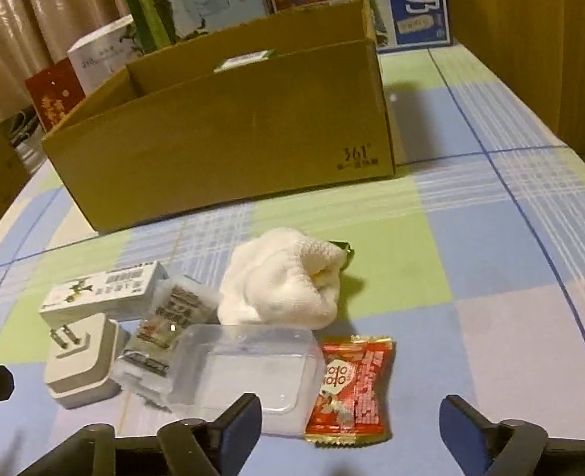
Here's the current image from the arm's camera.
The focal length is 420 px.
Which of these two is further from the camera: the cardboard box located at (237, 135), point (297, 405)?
The cardboard box located at (237, 135) is further.

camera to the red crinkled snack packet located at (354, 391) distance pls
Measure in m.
Looks like 0.203 m.

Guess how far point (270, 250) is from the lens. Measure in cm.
Maybe 25.9 cm.

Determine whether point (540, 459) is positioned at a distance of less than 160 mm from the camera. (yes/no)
Yes

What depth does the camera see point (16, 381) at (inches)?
Estimated at 12.1 in.

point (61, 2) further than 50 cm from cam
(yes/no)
Yes

